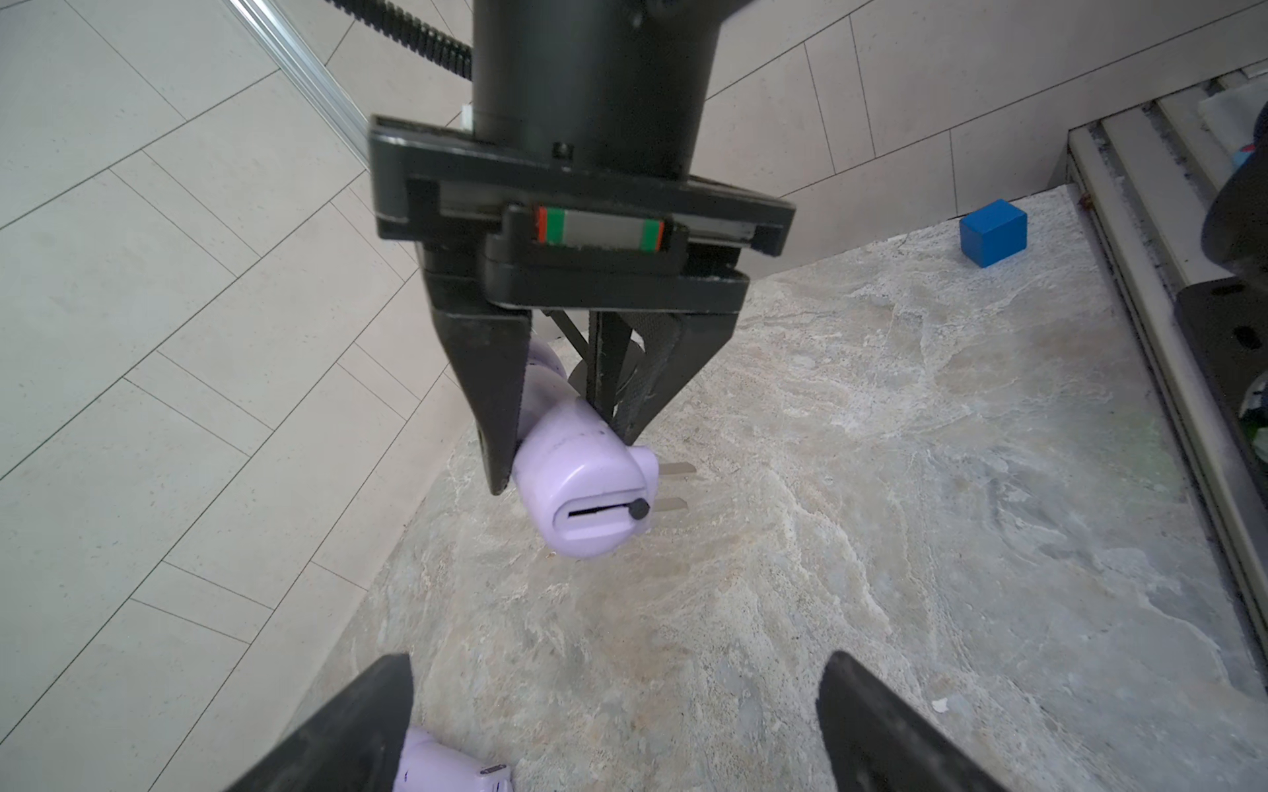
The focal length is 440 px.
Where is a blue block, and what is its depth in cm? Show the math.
Position in the image: (993, 232)
Endpoints: (982, 208), (1006, 258)
Size in the image = √((1006 - 982)² + (258 - 208)²) = 55 px
Real size ≈ 4.0 cm
Distance from the camera = focal length · real size / size in the image = 440 · 4.0 / 55 = 32.0 cm
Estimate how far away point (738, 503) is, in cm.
34.0
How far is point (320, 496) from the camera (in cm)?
56.4
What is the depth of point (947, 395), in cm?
30.1
